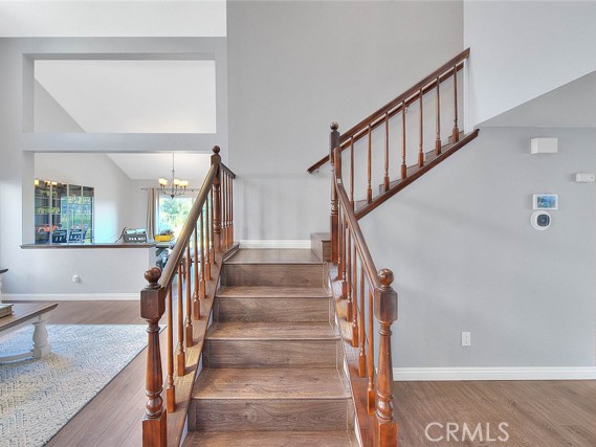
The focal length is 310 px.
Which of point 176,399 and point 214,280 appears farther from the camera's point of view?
point 214,280

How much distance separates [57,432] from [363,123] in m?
3.29

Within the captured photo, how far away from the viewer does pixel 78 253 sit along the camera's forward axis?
193 inches

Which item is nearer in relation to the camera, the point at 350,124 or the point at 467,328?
the point at 467,328

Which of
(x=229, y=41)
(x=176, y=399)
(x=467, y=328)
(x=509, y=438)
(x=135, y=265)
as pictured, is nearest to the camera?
(x=176, y=399)

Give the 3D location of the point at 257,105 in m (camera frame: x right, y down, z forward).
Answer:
(-0.51, -1.47, 3.89)

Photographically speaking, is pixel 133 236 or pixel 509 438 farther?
pixel 133 236

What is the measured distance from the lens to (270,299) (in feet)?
7.92

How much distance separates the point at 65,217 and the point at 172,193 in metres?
2.73

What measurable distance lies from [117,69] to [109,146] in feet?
5.83

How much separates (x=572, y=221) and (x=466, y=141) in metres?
1.20

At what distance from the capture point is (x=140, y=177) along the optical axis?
9434 millimetres

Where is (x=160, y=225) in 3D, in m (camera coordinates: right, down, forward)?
(-4.27, 0.07, 9.69)

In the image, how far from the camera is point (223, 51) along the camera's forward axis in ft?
14.9

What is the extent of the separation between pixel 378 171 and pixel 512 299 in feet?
6.25

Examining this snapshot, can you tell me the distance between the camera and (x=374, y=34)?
3856 mm

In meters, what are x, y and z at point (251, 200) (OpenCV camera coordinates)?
(-0.59, -0.29, 3.97)

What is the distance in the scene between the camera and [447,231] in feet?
9.39

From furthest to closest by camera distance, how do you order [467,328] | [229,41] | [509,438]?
1. [229,41]
2. [467,328]
3. [509,438]

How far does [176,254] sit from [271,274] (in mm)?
1112

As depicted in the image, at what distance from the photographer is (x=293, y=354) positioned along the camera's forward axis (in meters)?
2.12

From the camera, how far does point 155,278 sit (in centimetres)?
148

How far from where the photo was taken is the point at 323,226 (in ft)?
13.0
